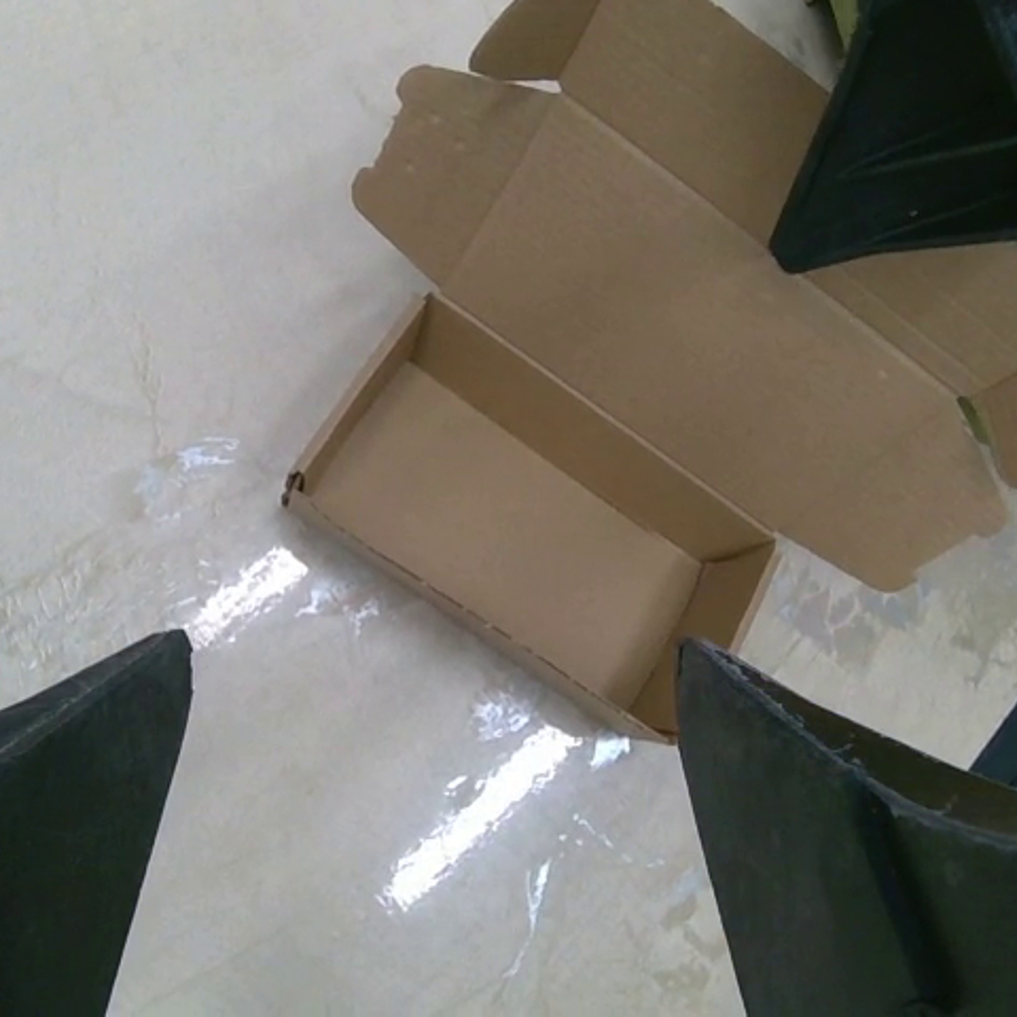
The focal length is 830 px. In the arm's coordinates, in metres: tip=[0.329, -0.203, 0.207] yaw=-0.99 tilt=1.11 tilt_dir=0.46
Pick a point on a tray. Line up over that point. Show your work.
Tray: pixel (524, 511)
Where the gripper would land: (328, 694)
Offset right in the picture ≈ 0.083 m
Offset up in the picture ≈ 0.082 m
Picture right, in the arm's axes = (cos(yaw), sin(yaw)) = (cos(-0.99), sin(-0.99)) = (0.549, -0.836)
Picture up, in the arm's axes = (-sin(yaw), cos(yaw)) = (0.836, 0.549)
Move = offset right * picture right + offset up * picture up = 0.083 * (0.549, -0.836) + 0.082 * (0.836, 0.549) = (0.114, -0.024) m
Target = tip + move = (0.329, -0.203) + (0.114, -0.024) = (0.443, -0.227) m
Length of the move = sqrt(0.114^2 + (-0.024)^2) = 0.116 m
Already lined up (within 0.02 m)? 0.116 >= 0.02, so no
